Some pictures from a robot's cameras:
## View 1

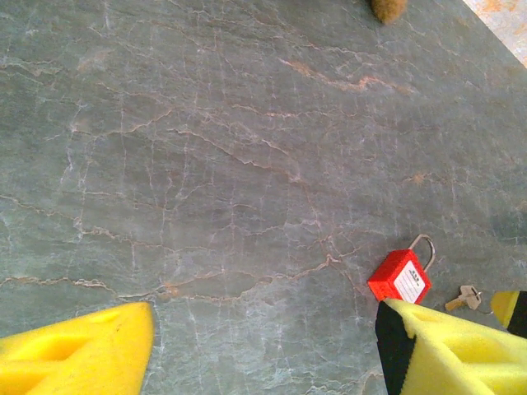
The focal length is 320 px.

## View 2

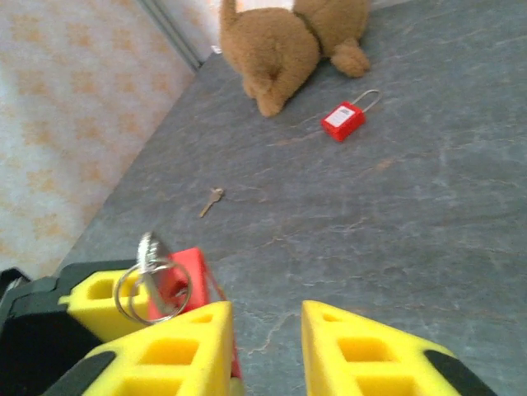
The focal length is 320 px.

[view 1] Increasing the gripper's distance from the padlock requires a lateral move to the left.
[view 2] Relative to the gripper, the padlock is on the right.
